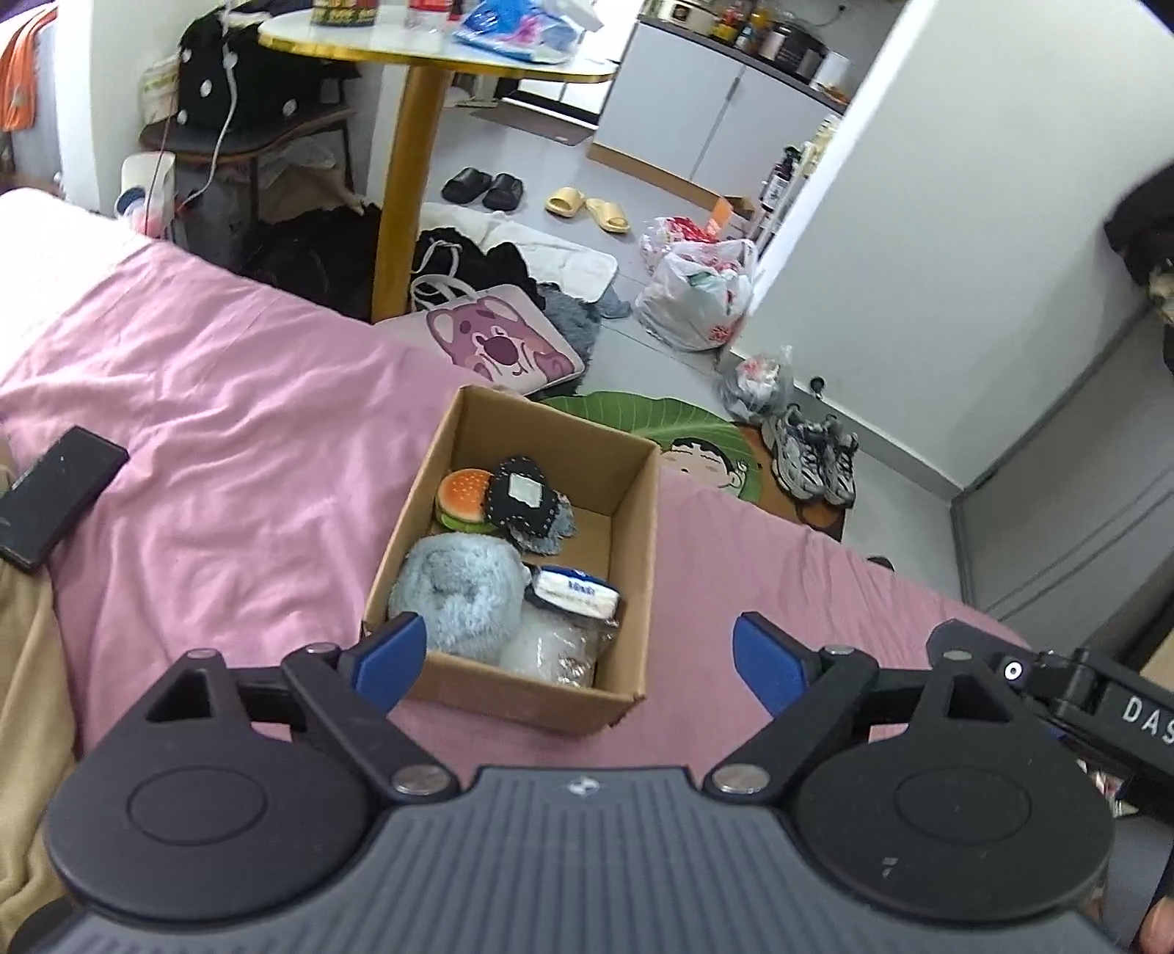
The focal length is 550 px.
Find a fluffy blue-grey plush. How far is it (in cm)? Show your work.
Position in the image: (462, 581)
Edge pixels: (397, 577), (521, 607)
Apparent size = √((521 - 397)² + (607 - 577)²) = 128 px
Physical size ≈ 7.0 cm
Distance = focal length · physical size / apparent size = 550 · 7.0 / 128 = 30.1 cm
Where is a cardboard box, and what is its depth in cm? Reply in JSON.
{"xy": [605, 468], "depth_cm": 40.1}
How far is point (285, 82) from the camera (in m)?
0.748
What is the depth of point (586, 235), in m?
1.606
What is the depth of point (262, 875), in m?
0.038
